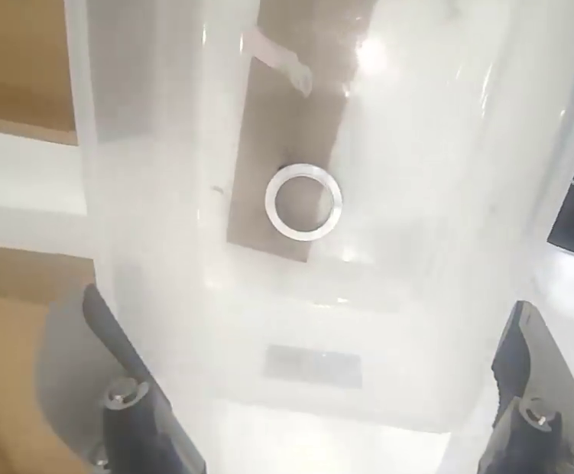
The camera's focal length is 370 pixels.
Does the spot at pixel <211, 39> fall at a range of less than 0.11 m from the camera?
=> No
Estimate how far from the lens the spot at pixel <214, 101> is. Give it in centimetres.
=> 24.2 cm
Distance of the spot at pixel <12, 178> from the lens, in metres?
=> 0.287 m
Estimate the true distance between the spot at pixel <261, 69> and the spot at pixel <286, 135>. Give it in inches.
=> 1.5 in
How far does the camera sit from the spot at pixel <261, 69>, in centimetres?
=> 23.0 cm
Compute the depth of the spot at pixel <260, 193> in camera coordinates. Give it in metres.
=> 0.255 m
